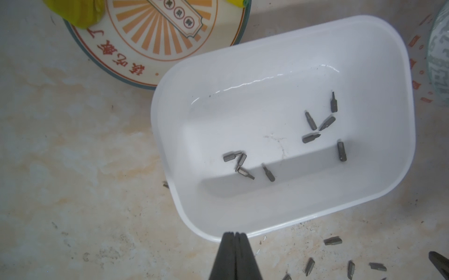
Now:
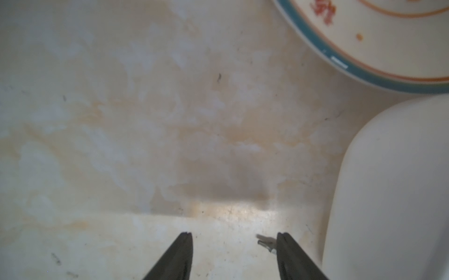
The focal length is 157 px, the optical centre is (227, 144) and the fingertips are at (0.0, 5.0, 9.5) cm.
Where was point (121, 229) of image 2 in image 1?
[85, 196]
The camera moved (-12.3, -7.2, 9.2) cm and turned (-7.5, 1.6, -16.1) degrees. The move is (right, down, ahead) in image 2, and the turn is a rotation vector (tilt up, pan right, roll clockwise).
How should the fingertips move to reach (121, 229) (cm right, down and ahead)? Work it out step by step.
Match in image 1: (85, 196)
Lens distortion: small
With the camera's turn undone = (85, 196) rotated by (7.5, -1.6, 16.1) degrees = (73, 134)
Parallax in y = 134 − 229 = -95 px
Pixels from centre = 134 − 144 = -10 px
Depth = (focal length × move down − pixels from centre × move ahead) / parallax = (157 × (-7.2) − (-10) × 9.2) / (-95) = (-1130.4 − (-92)) / (-95) = -1038.4 / (-95) = 10.9 cm
Right of the camera ≈ -7.4 cm
Down from the camera ≈ 5.5 cm
Offset = (right, down, depth) − fingertips = (-7.4, 5.5, 10.9) − (0.0, 5.0, 9.5) = (-7.4, 0.5, 1.4) cm
Between the fingers? no
